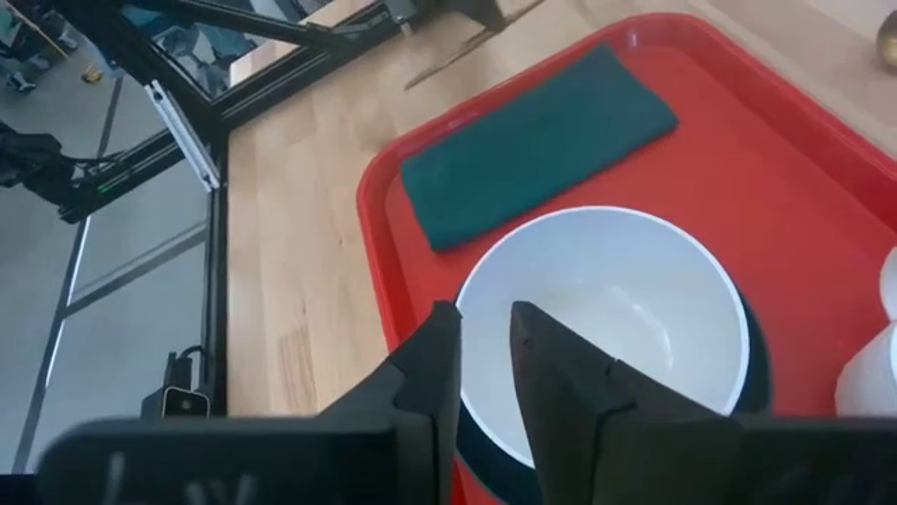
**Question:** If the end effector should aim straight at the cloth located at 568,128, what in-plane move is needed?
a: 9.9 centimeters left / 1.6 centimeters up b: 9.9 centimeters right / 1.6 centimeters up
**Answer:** b

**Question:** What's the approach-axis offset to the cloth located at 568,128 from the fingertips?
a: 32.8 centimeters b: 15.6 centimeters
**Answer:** a

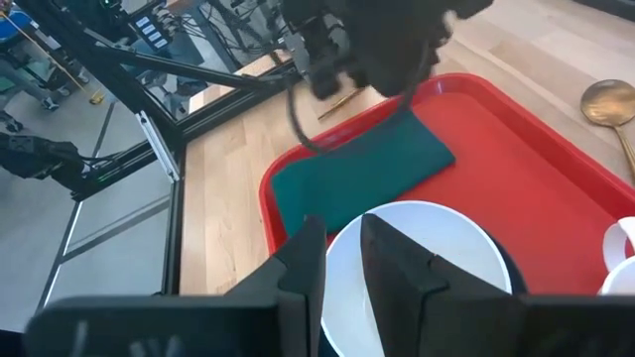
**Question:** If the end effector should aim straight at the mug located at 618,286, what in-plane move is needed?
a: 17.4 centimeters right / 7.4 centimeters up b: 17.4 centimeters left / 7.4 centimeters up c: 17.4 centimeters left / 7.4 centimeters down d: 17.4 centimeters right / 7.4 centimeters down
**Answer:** d

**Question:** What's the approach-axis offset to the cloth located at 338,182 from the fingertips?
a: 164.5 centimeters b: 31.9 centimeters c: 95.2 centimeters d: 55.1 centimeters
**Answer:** b

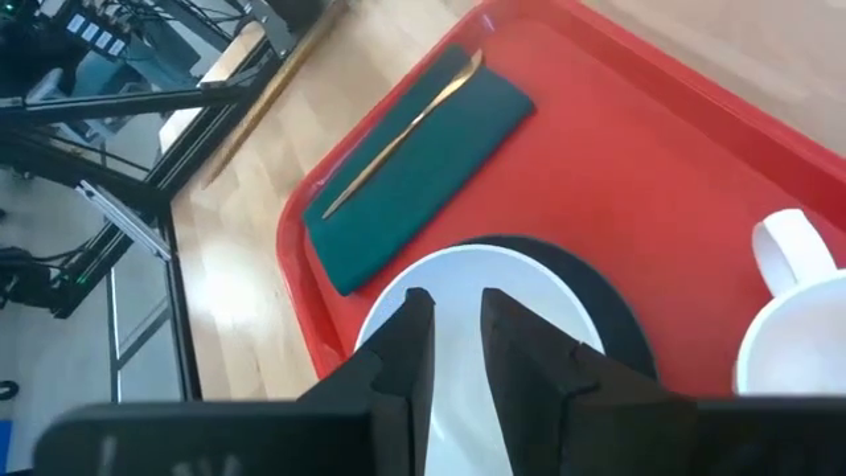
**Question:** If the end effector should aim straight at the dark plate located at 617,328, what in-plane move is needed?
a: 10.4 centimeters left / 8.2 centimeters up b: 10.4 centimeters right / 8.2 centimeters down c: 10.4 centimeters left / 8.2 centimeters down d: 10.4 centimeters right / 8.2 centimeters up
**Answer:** b

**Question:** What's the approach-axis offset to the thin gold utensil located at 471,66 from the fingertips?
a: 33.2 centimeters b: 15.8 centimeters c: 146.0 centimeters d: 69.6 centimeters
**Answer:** a

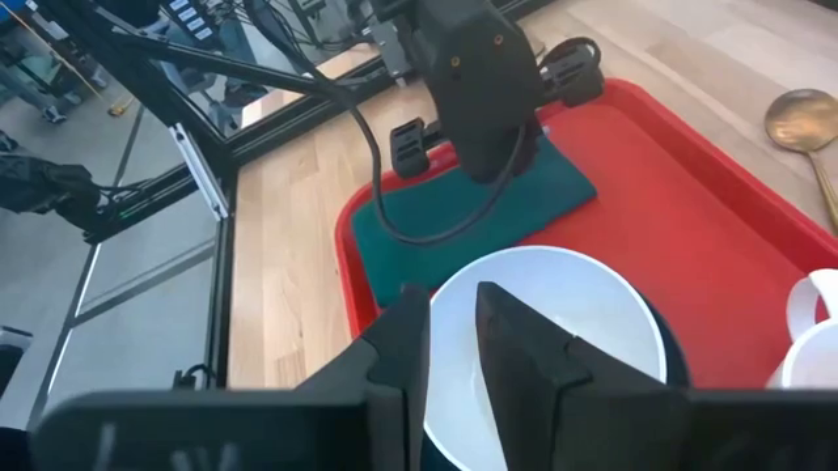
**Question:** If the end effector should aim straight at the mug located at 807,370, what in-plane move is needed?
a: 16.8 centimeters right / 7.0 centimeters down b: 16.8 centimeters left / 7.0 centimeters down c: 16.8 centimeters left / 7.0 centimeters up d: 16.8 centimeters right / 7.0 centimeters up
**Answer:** a

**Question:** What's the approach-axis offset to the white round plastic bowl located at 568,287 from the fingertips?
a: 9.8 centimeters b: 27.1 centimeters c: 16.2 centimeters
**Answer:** c

